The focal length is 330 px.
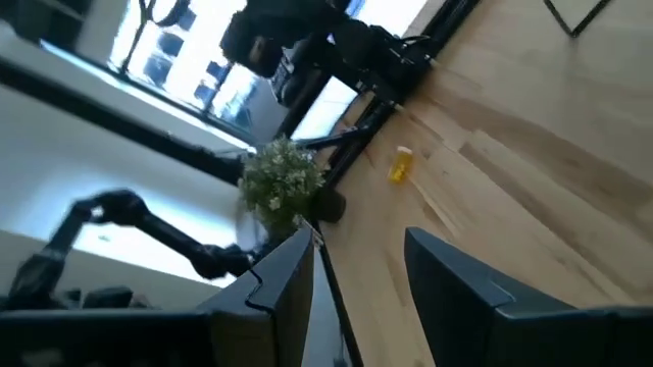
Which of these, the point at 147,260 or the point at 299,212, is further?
the point at 147,260

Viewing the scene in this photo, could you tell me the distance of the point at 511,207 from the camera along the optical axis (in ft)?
1.315

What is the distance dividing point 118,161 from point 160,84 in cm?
108.2

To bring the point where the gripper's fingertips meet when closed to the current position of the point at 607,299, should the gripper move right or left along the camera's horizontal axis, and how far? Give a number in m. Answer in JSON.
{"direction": "right", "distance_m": 0.236}

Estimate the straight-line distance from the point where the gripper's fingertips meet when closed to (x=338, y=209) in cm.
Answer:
57.0

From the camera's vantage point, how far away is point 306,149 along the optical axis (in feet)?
2.168

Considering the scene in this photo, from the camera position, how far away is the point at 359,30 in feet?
1.984

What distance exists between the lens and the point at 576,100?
0.389 m

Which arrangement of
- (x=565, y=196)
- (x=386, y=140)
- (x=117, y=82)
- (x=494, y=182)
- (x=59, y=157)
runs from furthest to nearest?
1. (x=117, y=82)
2. (x=59, y=157)
3. (x=386, y=140)
4. (x=494, y=182)
5. (x=565, y=196)

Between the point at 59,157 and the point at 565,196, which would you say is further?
the point at 59,157

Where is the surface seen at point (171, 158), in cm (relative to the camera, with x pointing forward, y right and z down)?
(64.3, -31.5, -5.0)

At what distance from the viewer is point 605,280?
301 mm

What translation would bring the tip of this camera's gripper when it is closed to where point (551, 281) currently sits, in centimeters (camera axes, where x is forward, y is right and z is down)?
(22.7, 21.3, 8.2)

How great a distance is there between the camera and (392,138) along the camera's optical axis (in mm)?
655

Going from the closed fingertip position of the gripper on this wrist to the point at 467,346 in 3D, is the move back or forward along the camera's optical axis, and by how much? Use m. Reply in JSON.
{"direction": "back", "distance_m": 0.040}

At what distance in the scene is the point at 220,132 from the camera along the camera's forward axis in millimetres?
3762

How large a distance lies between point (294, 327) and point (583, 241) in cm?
36.4

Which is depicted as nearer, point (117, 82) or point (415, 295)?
point (415, 295)

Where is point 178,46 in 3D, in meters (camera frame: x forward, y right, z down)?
(3.378, -1.599, -1.421)

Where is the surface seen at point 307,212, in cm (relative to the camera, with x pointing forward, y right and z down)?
(62.2, -4.8, 5.3)

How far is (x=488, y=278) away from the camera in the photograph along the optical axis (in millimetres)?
71

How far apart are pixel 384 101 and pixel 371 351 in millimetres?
463

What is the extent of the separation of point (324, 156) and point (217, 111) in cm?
325.9

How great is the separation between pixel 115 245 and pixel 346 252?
269.2 centimetres

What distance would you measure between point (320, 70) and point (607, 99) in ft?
2.475

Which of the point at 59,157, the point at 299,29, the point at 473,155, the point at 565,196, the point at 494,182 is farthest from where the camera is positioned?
the point at 59,157

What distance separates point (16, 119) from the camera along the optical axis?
2529 mm
